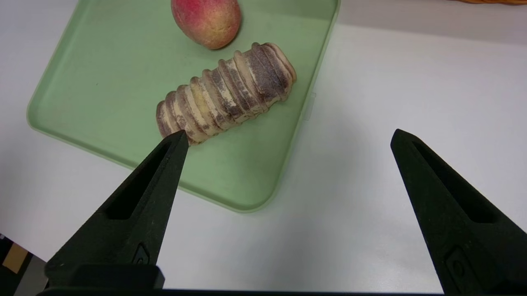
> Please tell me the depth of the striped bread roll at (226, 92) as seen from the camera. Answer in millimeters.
257 mm
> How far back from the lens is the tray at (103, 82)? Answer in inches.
14.1 in
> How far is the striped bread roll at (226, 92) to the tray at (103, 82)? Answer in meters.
0.211 m
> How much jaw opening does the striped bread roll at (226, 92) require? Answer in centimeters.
6.2 cm
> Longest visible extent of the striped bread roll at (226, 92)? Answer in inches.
5.8 in
